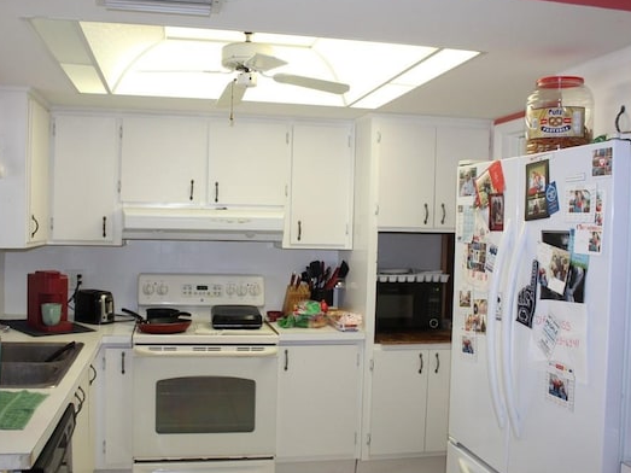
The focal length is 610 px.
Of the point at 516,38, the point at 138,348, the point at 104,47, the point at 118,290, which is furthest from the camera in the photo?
the point at 118,290

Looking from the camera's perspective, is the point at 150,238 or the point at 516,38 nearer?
the point at 516,38

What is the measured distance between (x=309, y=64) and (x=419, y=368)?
1.78 m

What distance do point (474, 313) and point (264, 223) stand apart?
145cm

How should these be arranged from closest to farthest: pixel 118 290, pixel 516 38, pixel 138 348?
1. pixel 516 38
2. pixel 138 348
3. pixel 118 290

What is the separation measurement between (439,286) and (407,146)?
0.85 metres

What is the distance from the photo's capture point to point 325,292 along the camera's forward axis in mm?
3902

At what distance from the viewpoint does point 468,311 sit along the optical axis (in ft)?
7.58

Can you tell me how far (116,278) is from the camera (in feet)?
12.4

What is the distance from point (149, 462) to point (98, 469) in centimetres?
30

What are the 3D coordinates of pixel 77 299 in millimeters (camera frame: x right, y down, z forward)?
(-1390, 370, 3532)

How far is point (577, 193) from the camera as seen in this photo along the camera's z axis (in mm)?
1781

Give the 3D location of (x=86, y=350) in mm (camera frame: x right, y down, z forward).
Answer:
(-1079, 537, 2843)

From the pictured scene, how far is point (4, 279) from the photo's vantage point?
12.0 ft

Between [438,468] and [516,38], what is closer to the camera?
[516,38]

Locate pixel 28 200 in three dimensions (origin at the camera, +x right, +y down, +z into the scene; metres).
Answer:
(-1.45, -0.18, 3.04)

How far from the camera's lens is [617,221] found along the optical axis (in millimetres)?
1668

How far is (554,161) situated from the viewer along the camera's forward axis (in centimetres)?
188

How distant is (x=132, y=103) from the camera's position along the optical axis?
328 centimetres

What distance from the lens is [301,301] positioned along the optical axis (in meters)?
3.74

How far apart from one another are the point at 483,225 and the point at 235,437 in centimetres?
185

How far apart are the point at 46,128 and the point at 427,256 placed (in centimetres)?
244
